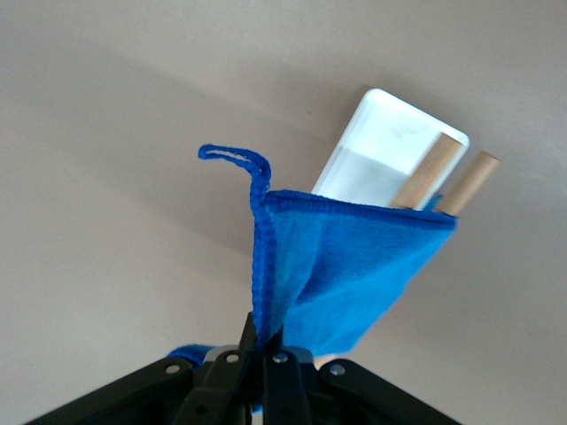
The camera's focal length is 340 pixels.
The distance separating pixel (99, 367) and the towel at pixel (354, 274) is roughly 0.473 m.
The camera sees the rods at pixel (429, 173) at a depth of 0.202 m.
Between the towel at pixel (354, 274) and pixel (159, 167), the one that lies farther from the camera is pixel (159, 167).
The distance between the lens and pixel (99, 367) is 0.502 m.
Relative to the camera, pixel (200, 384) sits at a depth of 0.105 m.
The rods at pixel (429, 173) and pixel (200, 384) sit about 0.166 m from each other.
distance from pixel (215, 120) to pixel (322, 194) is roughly 0.129 m
